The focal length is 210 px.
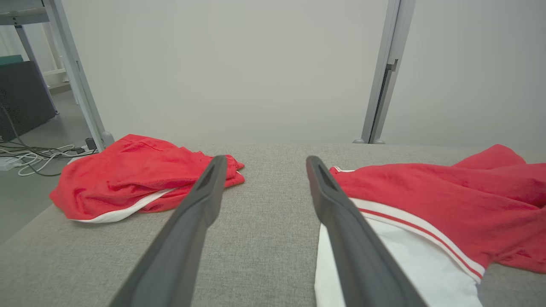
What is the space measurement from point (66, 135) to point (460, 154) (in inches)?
78.67

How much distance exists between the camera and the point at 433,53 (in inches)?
22.81

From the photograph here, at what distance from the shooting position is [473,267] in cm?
17.4

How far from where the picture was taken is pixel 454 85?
2.014 ft

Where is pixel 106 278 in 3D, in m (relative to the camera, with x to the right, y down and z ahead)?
(-0.157, 0.122, 0.189)

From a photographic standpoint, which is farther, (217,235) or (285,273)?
(217,235)

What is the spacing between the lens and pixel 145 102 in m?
0.74

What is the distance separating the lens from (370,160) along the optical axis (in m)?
0.36

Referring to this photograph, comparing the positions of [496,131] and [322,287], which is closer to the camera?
[322,287]

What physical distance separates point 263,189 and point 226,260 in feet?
0.36

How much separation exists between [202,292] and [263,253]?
0.06 m

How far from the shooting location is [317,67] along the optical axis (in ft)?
2.06

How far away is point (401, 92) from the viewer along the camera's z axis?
2.103 ft

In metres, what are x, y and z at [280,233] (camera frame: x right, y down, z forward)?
(0.009, 0.092, 0.226)

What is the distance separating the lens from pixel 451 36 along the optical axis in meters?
0.55

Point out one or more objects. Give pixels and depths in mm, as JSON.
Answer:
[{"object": "garment", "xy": [448, 201], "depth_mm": 202}]

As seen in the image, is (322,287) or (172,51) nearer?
(322,287)

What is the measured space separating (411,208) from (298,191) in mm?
132
